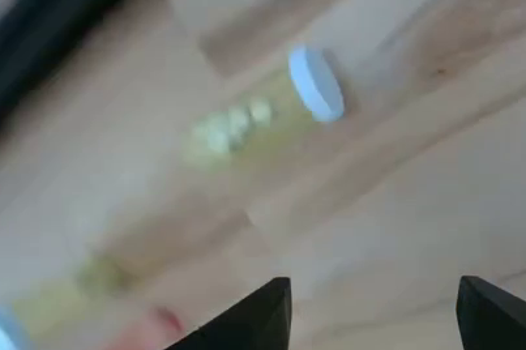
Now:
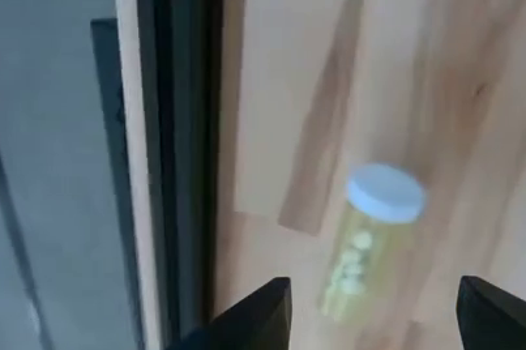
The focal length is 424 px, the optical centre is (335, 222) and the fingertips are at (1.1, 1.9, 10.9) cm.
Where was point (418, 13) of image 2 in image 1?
out of view
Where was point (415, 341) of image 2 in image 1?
[235, 228]
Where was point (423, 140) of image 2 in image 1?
[372, 73]
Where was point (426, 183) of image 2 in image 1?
[348, 105]
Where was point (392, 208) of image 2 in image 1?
[321, 100]
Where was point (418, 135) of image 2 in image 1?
[373, 65]
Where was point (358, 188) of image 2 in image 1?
[304, 64]
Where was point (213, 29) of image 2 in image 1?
out of view
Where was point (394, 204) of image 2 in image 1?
[323, 98]
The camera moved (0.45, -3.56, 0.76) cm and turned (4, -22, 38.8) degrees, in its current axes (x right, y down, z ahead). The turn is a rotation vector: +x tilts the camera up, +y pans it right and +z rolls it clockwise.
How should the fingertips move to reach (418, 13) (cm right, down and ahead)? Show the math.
Same point in image 1: out of view, so can't triangulate
Depth by eye ≈ 12.9 cm
Right of the camera = (x − centre x) × depth / focal length = (418 − 335) × 12.9 / 424 = 2.5 cm
Down from the camera = (y − centre y) × depth / focal length = (13 − 222) × 12.9 / 424 = -6.4 cm
From the fingertips = (right, down, depth) − fingertips = (2.5, -6.4, 12.9) − (1.1, 1.9, 10.9) = (1.4, -8.3, 2.0) cm
Is that point where the fingertips would close? no
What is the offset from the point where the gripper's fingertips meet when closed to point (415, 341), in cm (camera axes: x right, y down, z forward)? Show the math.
Same point in image 1: (235, 228)
Lens distortion: small
Without the rotation = (235, 228) rotated by (-4, 22, -38.8) degrees = (424, 263)
Shift in y = 263 − 341 = -78 px
Pixels from centre = 263 − 222 = 41 px
Depth = (focal length × move down − pixels from centre × move ahead) / shift = (424 × (-3.56) − 41 × 0.76) / (-78) = (-1509.44 − 31.16) / (-78) = -1540.6 / (-78) = 19.8 cm
Right of the camera = (x − centre x) × depth / focal length = (415 − 335) × 19.8 / 424 = 3.7 cm
Down from the camera = (y − centre y) × depth / focal length = (341 − 222) × 19.8 / 424 = 5.6 cm
From the fingertips = (right, down, depth) − fingertips = (3.7, 5.6, 19.8) − (1.1, 1.9, 10.9) = (2.6, 3.7, 8.9) cm
Is that point where the fingertips would close? no
